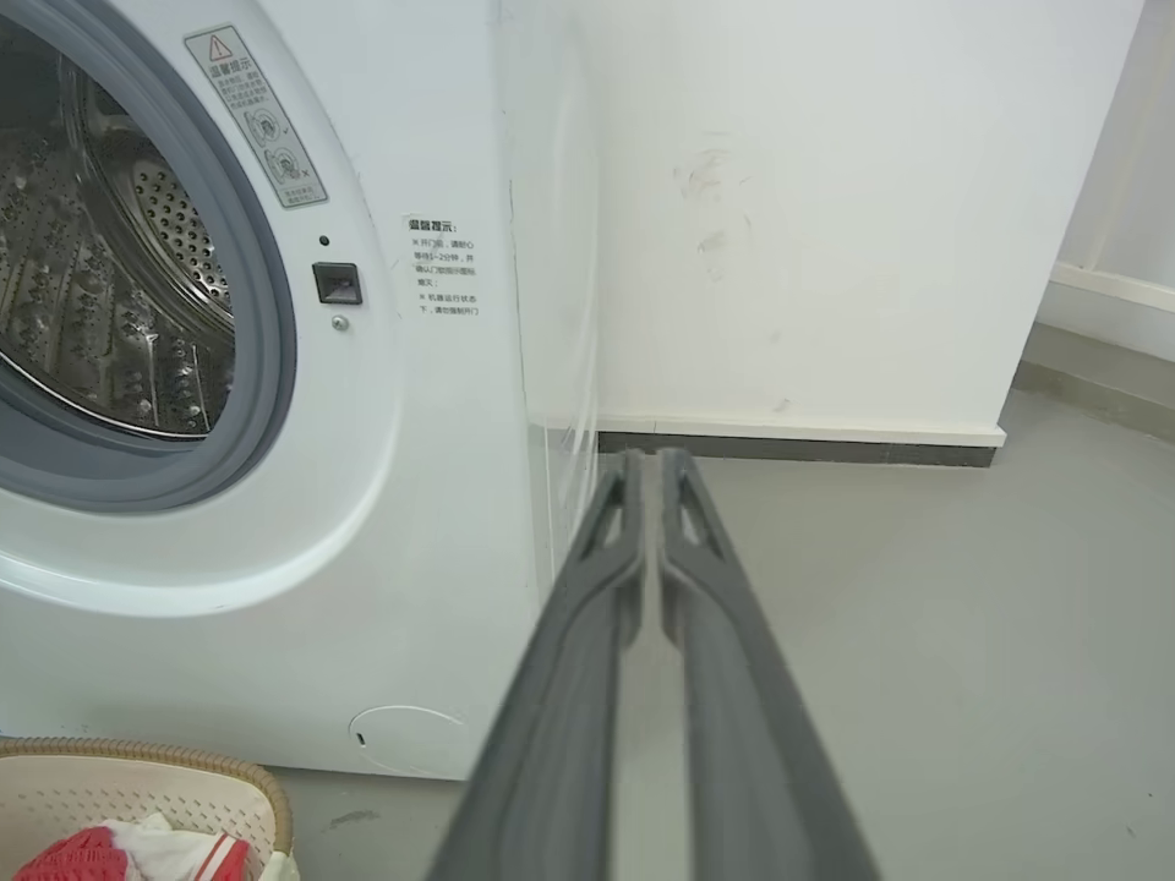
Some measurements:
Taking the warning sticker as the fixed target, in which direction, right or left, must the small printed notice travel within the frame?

left

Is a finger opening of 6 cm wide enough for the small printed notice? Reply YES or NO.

YES

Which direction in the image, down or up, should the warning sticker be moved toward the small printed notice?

down

